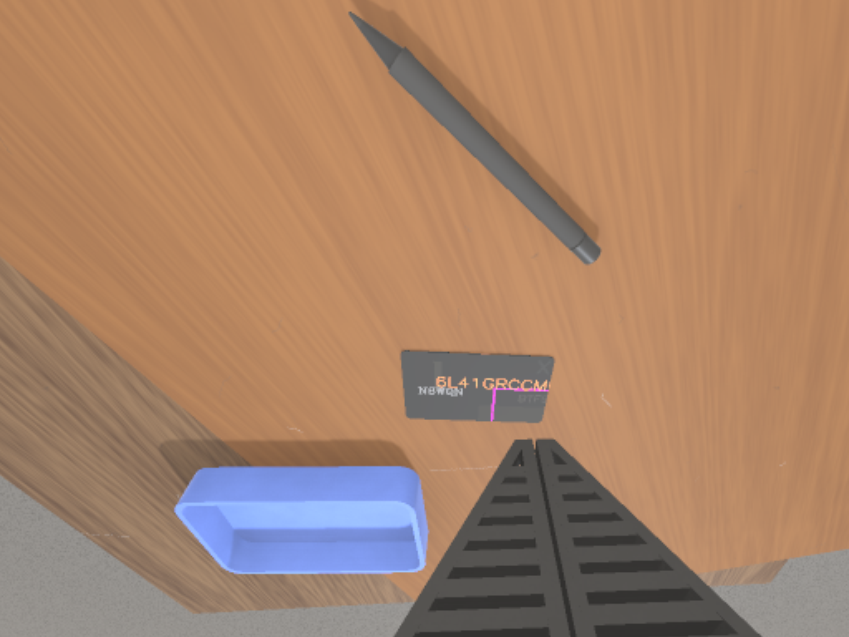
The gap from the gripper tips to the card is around 0.146 m.
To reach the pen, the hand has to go left.
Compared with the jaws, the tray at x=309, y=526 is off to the left.
